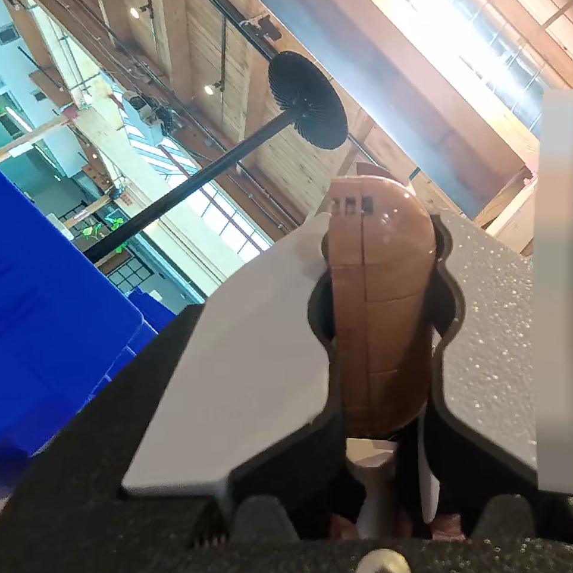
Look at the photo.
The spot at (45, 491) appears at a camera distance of 72 mm.
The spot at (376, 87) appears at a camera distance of 2405 mm.
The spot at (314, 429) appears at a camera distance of 72 mm.
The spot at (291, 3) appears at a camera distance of 2485 mm.
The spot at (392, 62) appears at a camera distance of 2552 mm.
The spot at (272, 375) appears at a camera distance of 82 mm.
